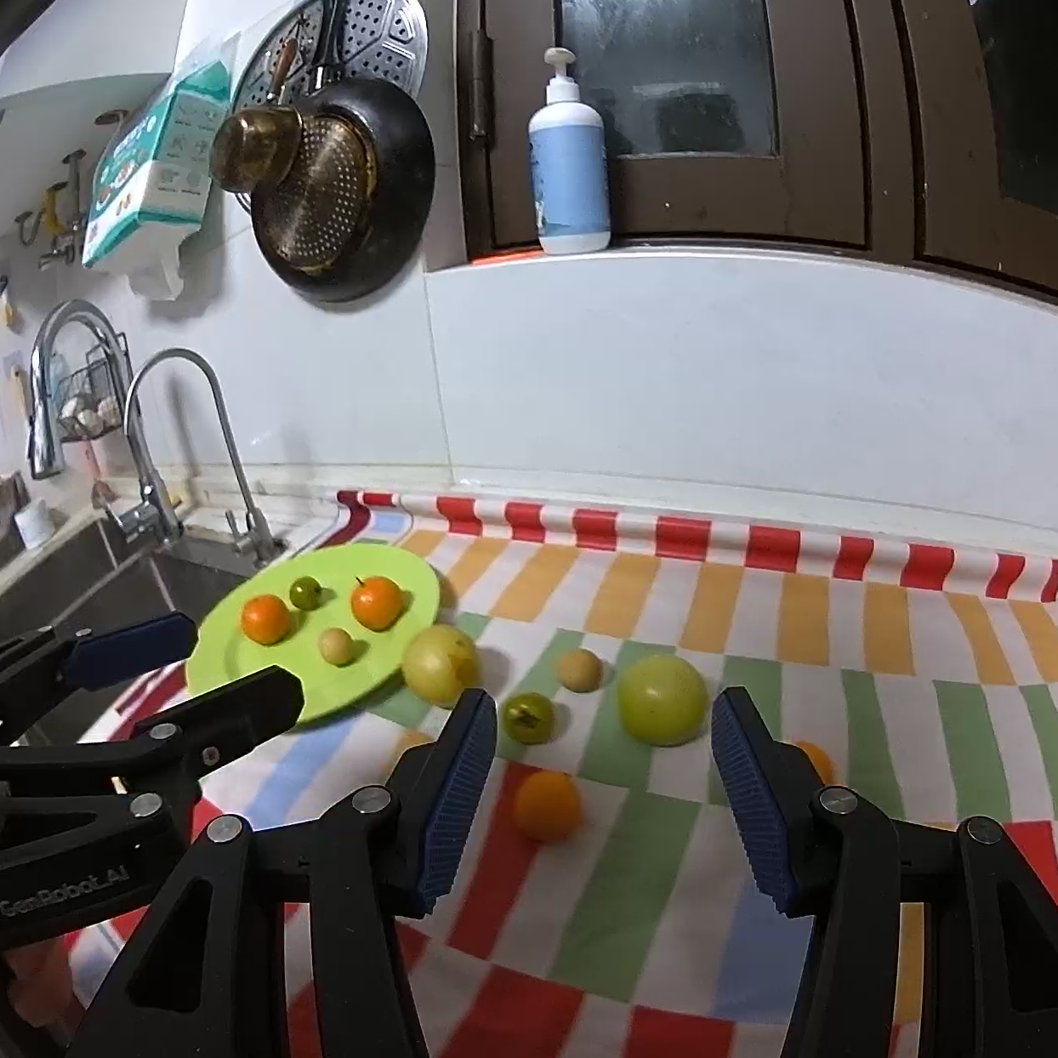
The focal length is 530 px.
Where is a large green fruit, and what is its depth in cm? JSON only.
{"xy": [660, 692], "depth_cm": 26.4}
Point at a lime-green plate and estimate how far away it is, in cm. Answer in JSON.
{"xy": [224, 654], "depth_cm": 33.2}
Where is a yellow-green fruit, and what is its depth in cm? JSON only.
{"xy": [442, 657], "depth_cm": 28.8}
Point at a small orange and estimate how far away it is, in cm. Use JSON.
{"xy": [546, 811], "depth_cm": 22.1}
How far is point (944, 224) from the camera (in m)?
0.303
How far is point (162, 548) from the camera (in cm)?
56.9
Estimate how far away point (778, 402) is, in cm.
37.5
